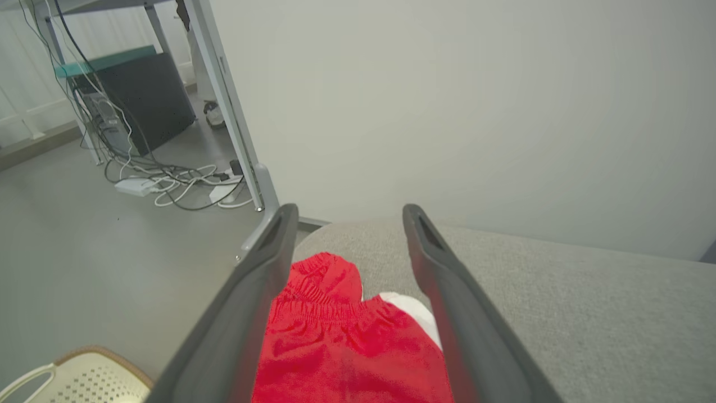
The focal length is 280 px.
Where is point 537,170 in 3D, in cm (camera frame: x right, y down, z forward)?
(32.3, -5.6, 49.0)

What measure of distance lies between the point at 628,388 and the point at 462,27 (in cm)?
45.3

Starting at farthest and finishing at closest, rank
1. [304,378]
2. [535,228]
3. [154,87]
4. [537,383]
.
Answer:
[154,87]
[535,228]
[304,378]
[537,383]

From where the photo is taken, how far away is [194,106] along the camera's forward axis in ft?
6.929

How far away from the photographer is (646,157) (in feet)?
1.351

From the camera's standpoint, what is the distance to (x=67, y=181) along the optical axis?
56.01 inches

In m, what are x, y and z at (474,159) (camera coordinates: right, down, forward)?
(0.222, -0.080, 0.523)

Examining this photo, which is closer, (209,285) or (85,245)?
(209,285)

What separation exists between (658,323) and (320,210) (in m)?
0.672

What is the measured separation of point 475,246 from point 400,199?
1.178 feet

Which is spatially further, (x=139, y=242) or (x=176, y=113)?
(x=176, y=113)

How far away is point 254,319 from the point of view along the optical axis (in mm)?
67

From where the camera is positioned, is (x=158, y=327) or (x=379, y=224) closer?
(x=379, y=224)

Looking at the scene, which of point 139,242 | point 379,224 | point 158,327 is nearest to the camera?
point 379,224

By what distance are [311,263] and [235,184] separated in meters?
0.991

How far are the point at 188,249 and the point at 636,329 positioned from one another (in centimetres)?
101.6

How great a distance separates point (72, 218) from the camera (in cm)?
112.7

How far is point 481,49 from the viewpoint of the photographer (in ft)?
1.361

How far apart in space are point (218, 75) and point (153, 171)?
0.939 m

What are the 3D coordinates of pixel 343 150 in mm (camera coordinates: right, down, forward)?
(-32, -115, 624)

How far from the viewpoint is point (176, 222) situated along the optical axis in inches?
39.59

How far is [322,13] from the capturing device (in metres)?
0.466

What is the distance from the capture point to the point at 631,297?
218 millimetres
